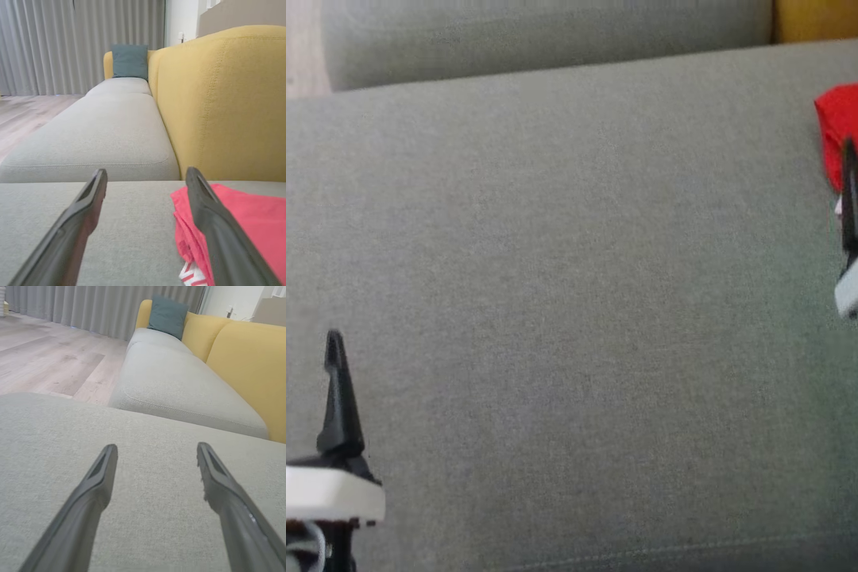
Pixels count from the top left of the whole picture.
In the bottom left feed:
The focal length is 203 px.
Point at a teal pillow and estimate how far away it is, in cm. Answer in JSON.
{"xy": [166, 315], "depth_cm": 248.3}
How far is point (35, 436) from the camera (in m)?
0.295
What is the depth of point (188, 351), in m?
1.734
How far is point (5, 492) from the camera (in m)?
0.209
